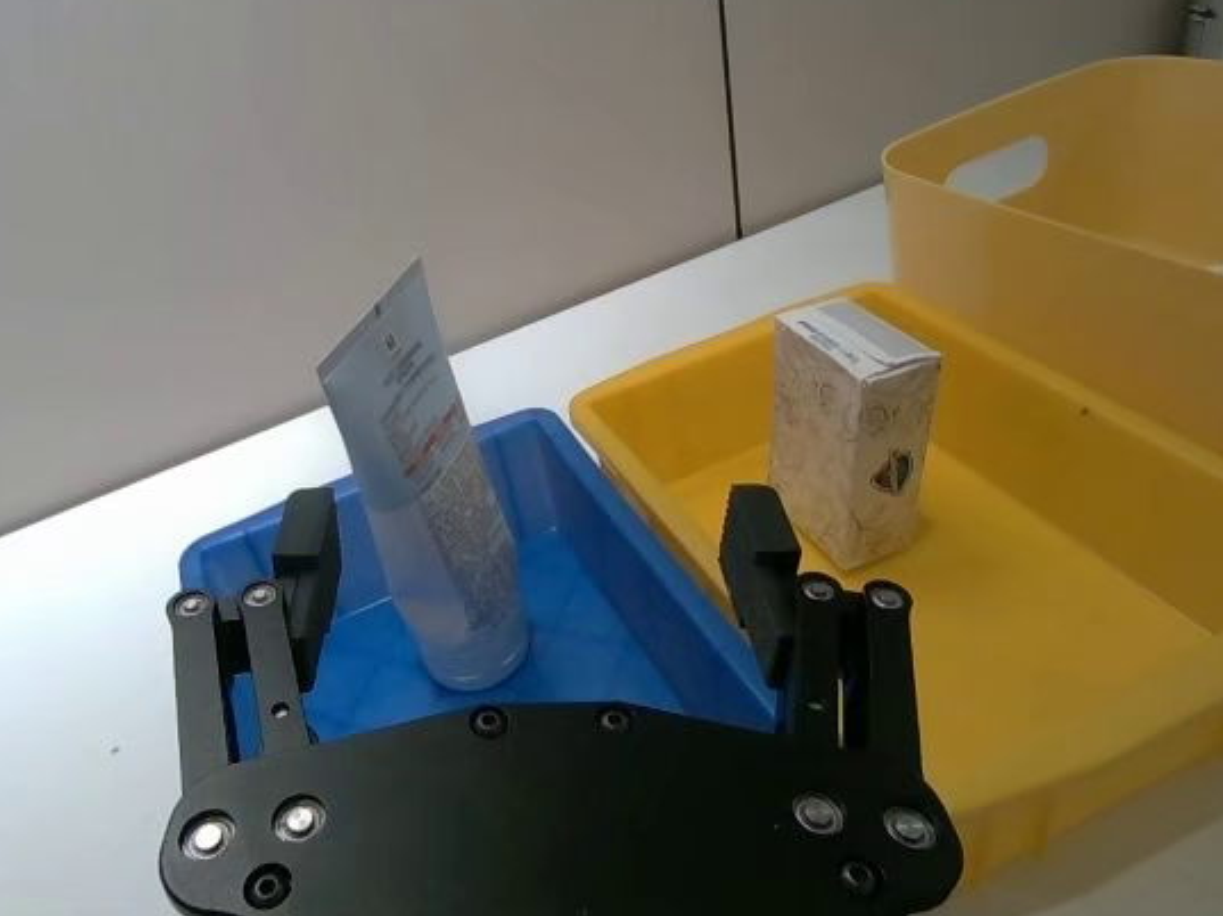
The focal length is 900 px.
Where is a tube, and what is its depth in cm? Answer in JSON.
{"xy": [427, 481], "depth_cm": 30.9}
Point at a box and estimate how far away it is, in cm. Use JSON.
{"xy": [855, 431], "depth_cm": 35.0}
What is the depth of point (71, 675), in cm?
43.6
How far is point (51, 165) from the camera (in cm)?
44.2
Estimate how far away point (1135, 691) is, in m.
0.246
